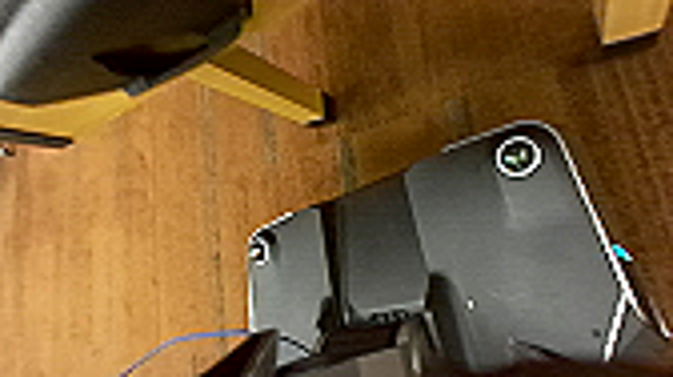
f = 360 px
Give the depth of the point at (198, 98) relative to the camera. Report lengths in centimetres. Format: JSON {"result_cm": 147.4}
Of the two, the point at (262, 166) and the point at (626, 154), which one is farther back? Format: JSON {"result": "point at (262, 166)"}
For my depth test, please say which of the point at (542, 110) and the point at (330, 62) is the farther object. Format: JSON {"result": "point at (330, 62)"}
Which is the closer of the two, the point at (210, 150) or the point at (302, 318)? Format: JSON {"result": "point at (302, 318)"}
